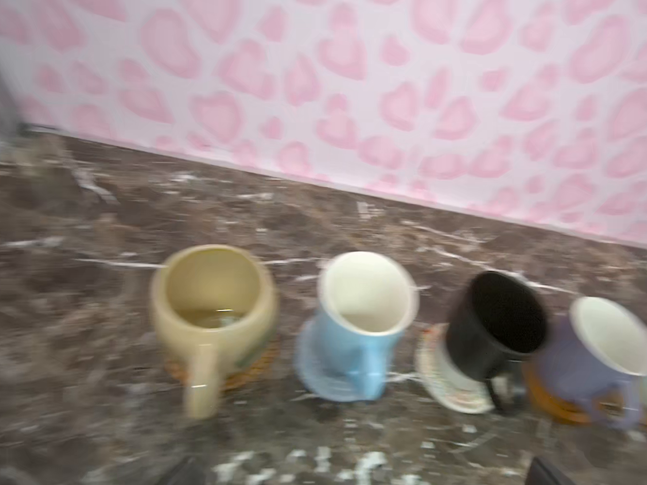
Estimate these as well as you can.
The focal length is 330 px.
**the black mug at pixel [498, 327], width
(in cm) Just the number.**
8.7

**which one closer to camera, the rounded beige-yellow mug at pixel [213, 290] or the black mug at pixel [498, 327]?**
rounded beige-yellow mug

